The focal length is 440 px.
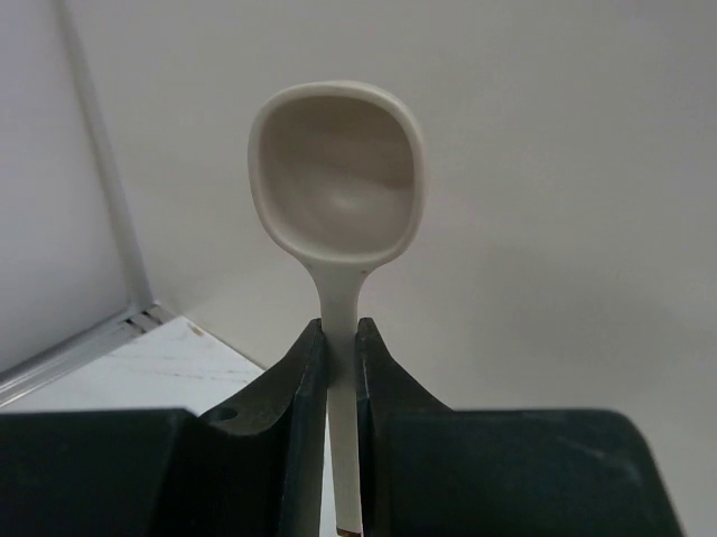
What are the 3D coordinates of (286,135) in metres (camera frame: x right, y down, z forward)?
(-0.020, -0.036, 0.116)

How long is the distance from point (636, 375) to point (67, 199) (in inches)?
29.58

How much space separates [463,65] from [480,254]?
13.5cm

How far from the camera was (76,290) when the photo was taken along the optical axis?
0.72m

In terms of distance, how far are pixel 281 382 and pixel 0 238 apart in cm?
71.7

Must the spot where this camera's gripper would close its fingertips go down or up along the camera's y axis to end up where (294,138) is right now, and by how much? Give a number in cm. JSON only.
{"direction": "up", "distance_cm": 5.5}

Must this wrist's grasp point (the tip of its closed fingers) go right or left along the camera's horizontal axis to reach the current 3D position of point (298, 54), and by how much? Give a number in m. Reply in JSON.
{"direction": "left", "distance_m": 0.046}

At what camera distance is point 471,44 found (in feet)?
0.92

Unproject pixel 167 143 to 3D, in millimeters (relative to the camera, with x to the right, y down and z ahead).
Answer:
(-240, -159, 546)

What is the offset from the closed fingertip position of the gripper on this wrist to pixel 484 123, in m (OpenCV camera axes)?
(0.088, -0.119, 0.147)

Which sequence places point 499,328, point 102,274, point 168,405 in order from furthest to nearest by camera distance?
point 102,274
point 168,405
point 499,328

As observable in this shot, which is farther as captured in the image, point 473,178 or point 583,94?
point 473,178

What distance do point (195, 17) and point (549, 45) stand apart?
336 millimetres

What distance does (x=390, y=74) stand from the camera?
1.059 feet

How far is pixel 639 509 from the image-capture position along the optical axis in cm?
3.0

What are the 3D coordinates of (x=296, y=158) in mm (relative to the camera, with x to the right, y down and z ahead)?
(-17, -31, 120)

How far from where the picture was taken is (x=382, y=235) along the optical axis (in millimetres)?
121

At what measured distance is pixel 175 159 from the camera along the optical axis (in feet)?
1.81

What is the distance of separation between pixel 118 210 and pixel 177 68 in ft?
1.08

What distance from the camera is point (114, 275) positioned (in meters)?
0.77

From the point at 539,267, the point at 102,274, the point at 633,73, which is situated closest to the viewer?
the point at 633,73

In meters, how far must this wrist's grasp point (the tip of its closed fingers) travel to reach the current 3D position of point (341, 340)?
0.03

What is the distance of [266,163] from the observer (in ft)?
0.39

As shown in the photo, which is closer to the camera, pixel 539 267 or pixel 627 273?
pixel 627 273

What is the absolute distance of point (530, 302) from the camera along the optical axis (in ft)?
1.08

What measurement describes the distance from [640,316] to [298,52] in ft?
1.06

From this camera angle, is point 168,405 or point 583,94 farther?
point 168,405
